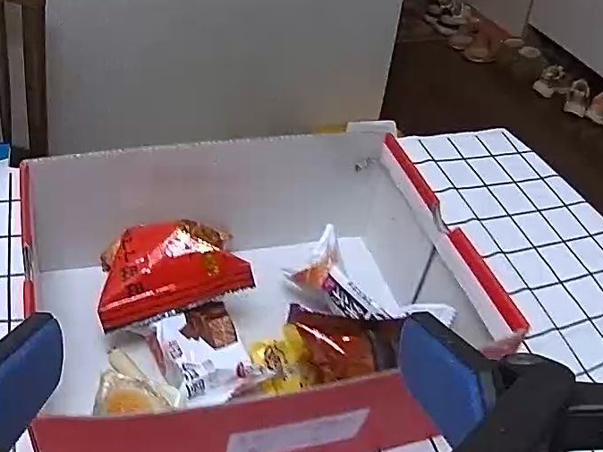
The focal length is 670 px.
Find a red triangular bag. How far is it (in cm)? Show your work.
Location: (172, 277)
Edges: (153, 224), (180, 310)
Apparent size = √((180 − 153)² + (310 − 224)²) = 90 px
Real size ≈ 6.0 cm
Depth = focal length × real size / apparent size = 670 × 6.0 / 90 = 44.7 cm
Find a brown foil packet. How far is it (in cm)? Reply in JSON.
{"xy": [343, 345], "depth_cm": 37.5}
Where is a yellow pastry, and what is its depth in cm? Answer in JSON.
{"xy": [123, 394], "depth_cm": 37.5}
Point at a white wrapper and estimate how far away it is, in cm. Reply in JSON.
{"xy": [191, 355], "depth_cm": 40.5}
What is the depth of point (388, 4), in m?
1.373
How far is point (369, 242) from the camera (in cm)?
53.8
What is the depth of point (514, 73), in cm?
248.1
